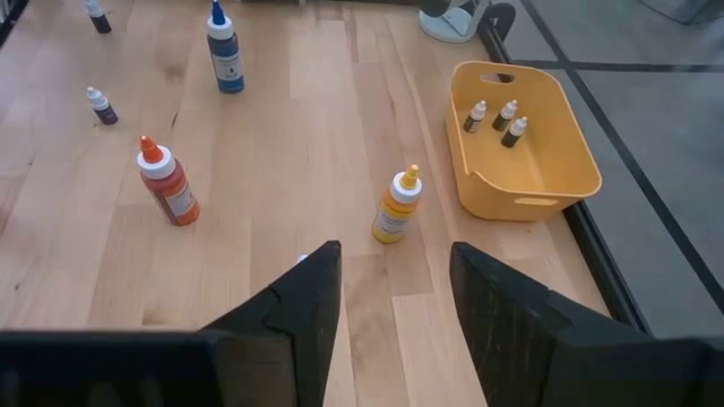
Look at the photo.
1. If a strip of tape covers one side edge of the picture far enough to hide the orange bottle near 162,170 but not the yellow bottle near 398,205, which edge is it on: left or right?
Left.
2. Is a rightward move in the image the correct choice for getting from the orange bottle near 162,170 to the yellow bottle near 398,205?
Yes.
